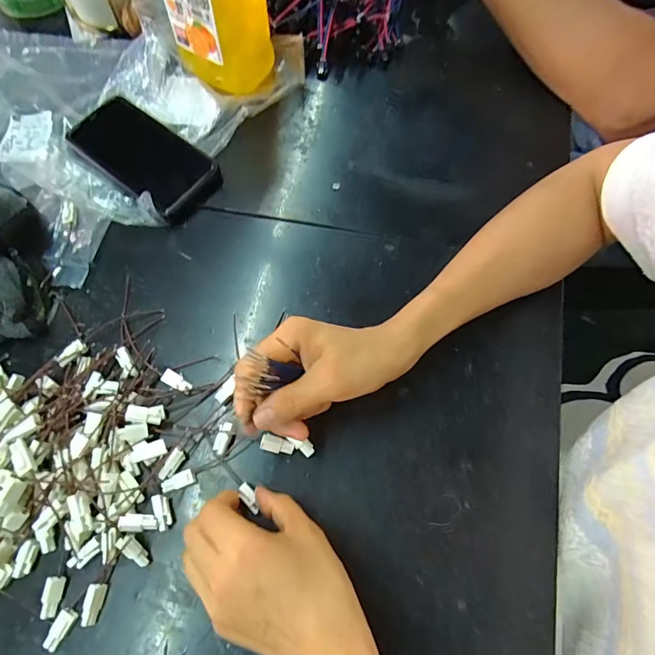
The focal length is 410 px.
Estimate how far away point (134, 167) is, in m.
0.390
